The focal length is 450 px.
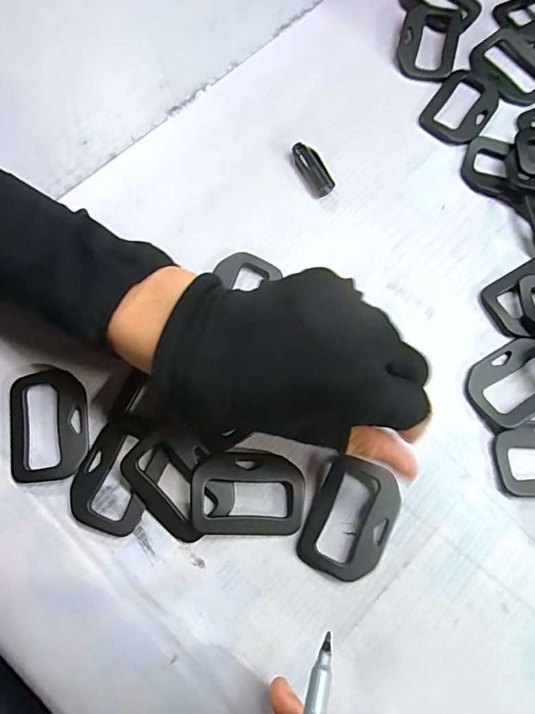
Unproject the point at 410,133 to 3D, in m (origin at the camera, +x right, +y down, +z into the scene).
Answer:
(0.102, -0.159, 0.320)

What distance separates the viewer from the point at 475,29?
1.137 feet

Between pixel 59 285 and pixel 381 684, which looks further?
pixel 381 684

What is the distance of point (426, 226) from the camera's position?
0.969 ft

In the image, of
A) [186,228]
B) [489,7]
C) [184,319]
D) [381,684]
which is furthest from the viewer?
[489,7]

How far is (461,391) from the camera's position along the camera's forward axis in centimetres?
26.7

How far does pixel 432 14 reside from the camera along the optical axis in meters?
0.34

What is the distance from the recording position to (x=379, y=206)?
298 millimetres

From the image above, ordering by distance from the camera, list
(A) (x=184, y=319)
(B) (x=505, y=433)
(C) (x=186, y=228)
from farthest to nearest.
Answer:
(C) (x=186, y=228) > (B) (x=505, y=433) > (A) (x=184, y=319)

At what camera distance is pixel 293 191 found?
0.30m

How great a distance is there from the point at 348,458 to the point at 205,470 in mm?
78

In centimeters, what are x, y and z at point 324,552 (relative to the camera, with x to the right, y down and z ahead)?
(3.0, 10.3, 23.6)

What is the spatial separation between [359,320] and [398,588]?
0.15 metres

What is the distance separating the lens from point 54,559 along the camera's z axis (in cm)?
23.5

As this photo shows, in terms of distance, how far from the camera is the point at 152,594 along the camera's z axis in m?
0.23

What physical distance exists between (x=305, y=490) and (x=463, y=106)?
11.53 inches

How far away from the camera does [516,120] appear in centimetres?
32.5

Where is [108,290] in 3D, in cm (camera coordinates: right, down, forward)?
(-6.9, -2.9, 19.4)

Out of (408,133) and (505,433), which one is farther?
(408,133)

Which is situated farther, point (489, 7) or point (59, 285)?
point (489, 7)

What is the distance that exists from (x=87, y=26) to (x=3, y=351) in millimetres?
255

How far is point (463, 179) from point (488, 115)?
57mm

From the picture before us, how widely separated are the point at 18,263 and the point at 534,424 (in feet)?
0.94
